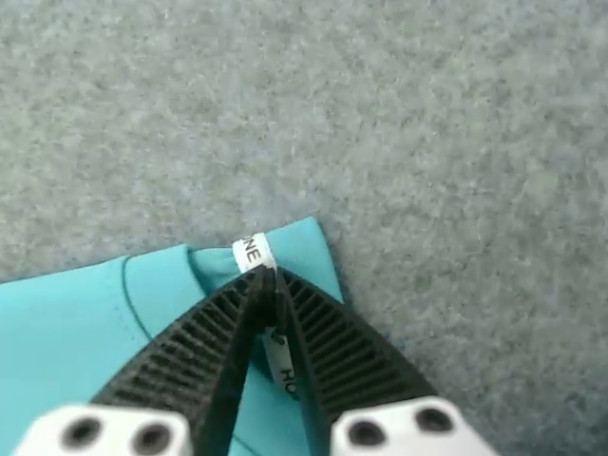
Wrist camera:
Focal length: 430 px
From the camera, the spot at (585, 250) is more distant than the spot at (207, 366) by three centimetres.
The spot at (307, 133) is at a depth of thirteen centimetres.
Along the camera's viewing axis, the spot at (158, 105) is fourteen centimetres out.
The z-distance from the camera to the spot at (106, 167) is fourteen centimetres.
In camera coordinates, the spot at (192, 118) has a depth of fourteen centimetres.
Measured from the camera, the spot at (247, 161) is thirteen centimetres away.
